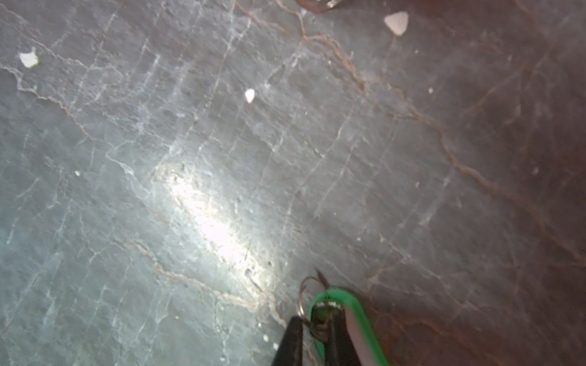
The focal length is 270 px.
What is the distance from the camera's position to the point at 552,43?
0.090 metres

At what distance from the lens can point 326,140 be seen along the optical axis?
0.342 feet

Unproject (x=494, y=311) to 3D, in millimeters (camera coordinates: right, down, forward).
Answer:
(75, 45, 95)

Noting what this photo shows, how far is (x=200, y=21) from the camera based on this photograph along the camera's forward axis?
112 millimetres

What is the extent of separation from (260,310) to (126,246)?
62 millimetres

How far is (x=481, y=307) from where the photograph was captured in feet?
0.314

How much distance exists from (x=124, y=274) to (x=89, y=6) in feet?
0.355

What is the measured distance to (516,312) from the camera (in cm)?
9.4

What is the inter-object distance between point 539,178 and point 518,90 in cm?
3.1

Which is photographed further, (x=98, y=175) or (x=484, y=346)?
(x=98, y=175)

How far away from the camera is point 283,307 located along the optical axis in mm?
108

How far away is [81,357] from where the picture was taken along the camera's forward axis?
12.3cm

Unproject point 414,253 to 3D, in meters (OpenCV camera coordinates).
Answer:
(0.046, 0.025, 0.099)

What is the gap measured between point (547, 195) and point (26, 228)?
213 mm

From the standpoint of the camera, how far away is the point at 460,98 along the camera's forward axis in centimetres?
9.6

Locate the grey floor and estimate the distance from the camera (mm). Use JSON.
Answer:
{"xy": [182, 155], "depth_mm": 114}

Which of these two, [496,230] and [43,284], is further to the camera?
[43,284]

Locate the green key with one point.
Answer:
(363, 355)
